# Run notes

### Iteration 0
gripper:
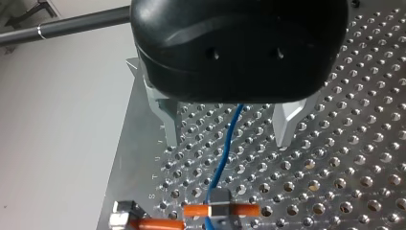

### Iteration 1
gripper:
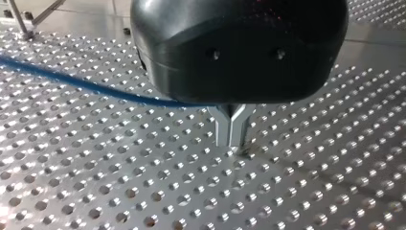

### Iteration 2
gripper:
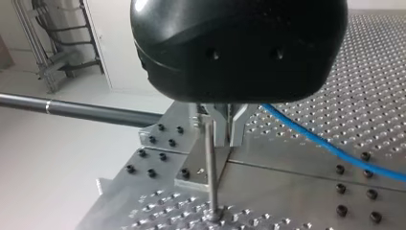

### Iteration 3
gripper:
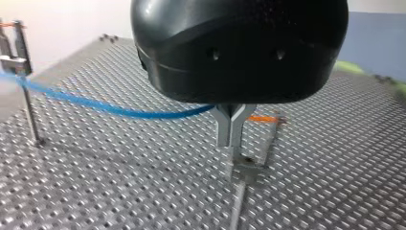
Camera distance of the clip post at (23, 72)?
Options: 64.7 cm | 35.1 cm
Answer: 35.1 cm
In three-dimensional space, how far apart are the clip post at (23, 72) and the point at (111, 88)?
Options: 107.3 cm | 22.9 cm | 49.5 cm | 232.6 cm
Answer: 22.9 cm
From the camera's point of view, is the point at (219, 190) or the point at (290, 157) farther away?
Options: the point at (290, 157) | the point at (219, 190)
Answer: the point at (290, 157)
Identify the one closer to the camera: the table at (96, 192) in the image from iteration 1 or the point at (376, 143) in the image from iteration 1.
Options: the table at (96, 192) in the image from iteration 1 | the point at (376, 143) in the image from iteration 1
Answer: the table at (96, 192) in the image from iteration 1
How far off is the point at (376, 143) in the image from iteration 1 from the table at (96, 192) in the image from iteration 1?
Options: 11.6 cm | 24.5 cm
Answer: 24.5 cm
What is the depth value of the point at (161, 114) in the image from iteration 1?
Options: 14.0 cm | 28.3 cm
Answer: 28.3 cm
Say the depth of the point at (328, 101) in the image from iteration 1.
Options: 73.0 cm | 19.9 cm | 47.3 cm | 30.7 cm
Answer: 30.7 cm
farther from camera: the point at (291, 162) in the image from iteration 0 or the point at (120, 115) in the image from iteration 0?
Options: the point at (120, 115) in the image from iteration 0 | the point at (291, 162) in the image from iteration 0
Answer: the point at (120, 115) in the image from iteration 0
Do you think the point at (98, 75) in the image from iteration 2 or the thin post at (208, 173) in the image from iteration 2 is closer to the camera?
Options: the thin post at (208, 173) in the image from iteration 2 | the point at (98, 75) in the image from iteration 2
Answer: the thin post at (208, 173) in the image from iteration 2
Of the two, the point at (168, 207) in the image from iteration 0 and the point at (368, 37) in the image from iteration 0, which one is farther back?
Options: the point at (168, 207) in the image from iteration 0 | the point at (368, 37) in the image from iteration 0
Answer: the point at (368, 37) in the image from iteration 0
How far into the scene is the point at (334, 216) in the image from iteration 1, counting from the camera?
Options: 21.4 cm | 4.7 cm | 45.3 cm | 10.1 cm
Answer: 21.4 cm
